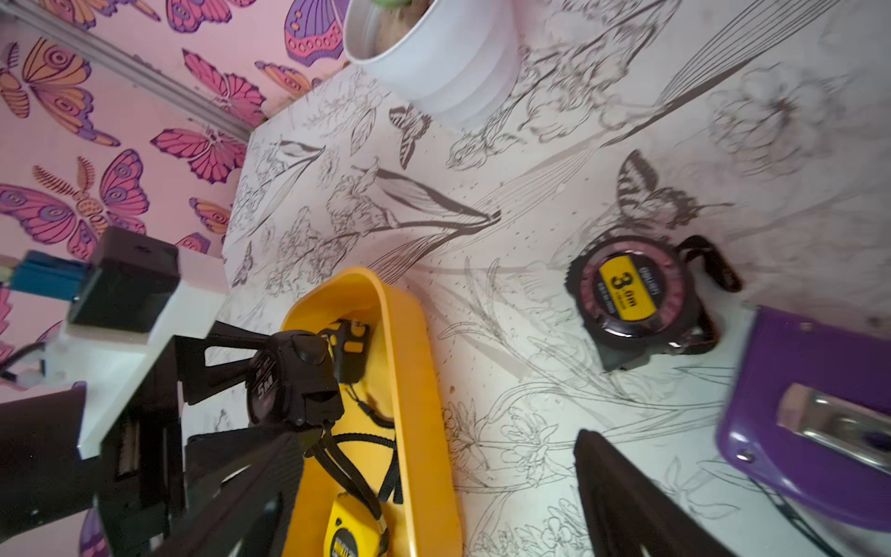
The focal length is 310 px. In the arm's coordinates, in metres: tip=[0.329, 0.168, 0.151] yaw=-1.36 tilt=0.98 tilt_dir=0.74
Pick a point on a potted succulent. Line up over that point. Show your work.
Potted succulent: pixel (441, 49)
Where the gripper would land: (571, 420)
Gap right in the image ≈ -0.031 m
Gap up in the image ≈ 0.223 m
Image right, in the arm's axes = (cos(yaw), sin(yaw)) = (cos(-1.36), sin(-1.36)) = (0.209, -0.978)
Image up, in the arm's axes = (-sin(yaw), cos(yaw)) = (0.978, 0.209)
Move = gap right × image right + gap up × image up = -0.031 × (0.209, -0.978) + 0.223 × (0.978, 0.209) = (0.212, 0.077) m
Target = tip + move = (0.329, 0.168) + (0.212, 0.077) = (0.541, 0.245) m
Length of the move = √(0.212² + 0.077²) = 0.226 m
Lined up to begin with (within 0.02 m)? 0.226 ≥ 0.02, so no
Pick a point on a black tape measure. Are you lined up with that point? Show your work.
Black tape measure: pixel (629, 279)
Where the gripper would land: (571, 420)
Gap right in the image ≈ 0.049 m
Gap up in the image ≈ 0.069 m
Image right, in the arm's axes = (cos(yaw), sin(yaw)) = (cos(-1.36), sin(-1.36)) = (0.209, -0.978)
Image up, in the arm's axes = (-sin(yaw), cos(yaw)) = (0.978, 0.209)
Move = gap right × image right + gap up × image up = 0.049 × (0.209, -0.978) + 0.069 × (0.978, 0.209) = (0.078, -0.034) m
Target = tip + move = (0.329, 0.168) + (0.078, -0.034) = (0.407, 0.134) m
Length of the move = √(0.078² + (-0.034)²) = 0.085 m
Lined up (within 0.02 m)? 0.085 ≥ 0.02, so no
